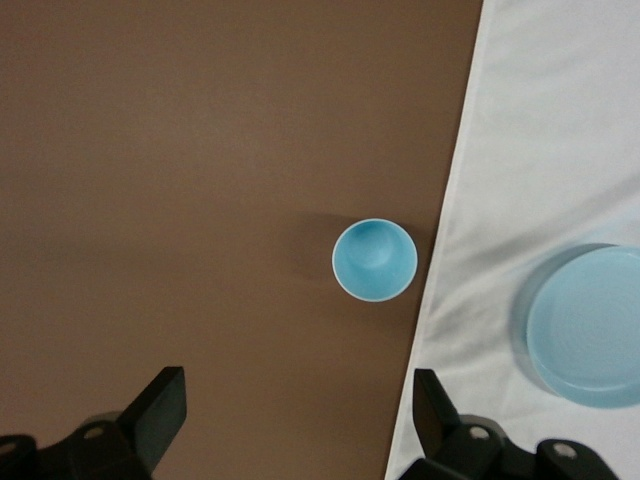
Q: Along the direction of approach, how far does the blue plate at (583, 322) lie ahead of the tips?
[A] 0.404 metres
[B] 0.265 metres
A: B
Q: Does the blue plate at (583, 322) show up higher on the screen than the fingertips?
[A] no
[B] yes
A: B
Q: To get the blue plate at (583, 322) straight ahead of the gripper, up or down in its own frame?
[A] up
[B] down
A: B
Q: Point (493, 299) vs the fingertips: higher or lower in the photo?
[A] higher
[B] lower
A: A
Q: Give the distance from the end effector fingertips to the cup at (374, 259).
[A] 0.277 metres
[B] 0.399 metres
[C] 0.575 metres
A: A
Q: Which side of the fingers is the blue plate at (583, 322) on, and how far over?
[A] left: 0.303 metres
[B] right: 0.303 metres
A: B
